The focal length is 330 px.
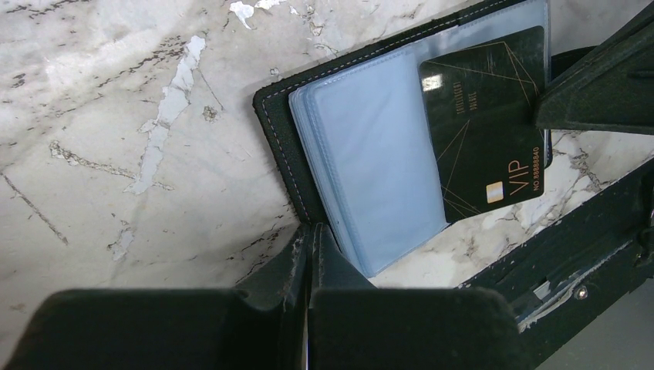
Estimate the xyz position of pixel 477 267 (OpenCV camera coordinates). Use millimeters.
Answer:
(92, 49, 209)

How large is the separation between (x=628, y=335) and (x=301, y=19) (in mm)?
417

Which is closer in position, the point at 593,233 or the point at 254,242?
the point at 254,242

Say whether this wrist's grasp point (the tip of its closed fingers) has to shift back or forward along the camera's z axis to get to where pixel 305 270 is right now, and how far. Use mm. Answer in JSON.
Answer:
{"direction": "back", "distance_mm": 53}

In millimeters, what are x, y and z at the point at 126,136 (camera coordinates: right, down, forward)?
(-70, -18, 114)

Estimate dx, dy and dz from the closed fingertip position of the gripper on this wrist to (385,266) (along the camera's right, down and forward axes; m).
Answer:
(0.035, 0.019, 0.014)

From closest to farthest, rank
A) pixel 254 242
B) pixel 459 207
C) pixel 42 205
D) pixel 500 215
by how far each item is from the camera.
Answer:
1. pixel 42 205
2. pixel 254 242
3. pixel 459 207
4. pixel 500 215

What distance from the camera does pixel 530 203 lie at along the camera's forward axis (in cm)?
21.5

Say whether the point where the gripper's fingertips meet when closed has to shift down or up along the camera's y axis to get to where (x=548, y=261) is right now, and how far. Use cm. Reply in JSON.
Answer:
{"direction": "down", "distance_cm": 3.4}

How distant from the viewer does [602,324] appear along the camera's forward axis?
29.7cm

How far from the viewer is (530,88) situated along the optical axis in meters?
0.15

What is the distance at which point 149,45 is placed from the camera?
4.33 inches

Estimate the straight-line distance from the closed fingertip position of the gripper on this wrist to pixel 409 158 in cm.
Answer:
5.5

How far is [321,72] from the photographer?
0.432 feet

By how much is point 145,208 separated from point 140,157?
0.02m

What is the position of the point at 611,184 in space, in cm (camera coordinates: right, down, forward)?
(21.2, -0.3, 24.9)

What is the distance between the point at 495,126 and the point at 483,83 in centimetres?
2.1

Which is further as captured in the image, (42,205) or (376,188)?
(376,188)

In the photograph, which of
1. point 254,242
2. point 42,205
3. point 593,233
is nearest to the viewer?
point 42,205

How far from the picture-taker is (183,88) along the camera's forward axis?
4.62 inches

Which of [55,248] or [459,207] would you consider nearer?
[55,248]

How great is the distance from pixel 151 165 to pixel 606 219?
315mm

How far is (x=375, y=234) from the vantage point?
155 millimetres

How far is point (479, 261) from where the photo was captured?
8.24 inches

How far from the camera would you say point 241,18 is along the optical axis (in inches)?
4.68

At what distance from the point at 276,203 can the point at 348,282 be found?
0.07 m

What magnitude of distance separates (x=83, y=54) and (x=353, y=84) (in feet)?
0.30
